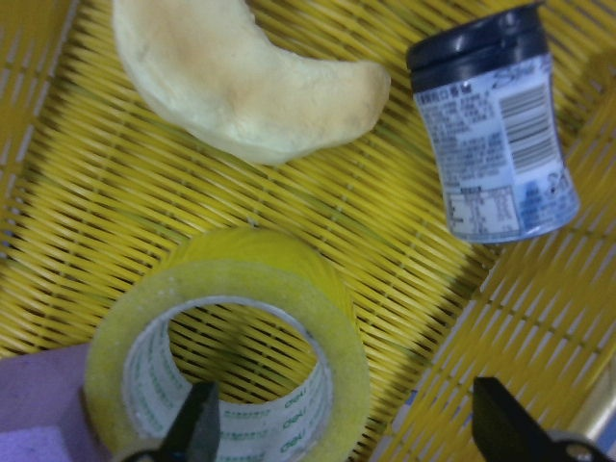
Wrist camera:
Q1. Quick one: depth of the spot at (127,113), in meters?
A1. 0.195 m

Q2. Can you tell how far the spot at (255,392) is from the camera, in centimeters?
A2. 23.2 cm

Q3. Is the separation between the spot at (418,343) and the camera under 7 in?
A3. No

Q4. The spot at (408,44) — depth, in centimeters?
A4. 18.9 cm

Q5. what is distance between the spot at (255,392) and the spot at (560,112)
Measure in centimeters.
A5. 19.7 cm

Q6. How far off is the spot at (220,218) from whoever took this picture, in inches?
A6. 8.2 in

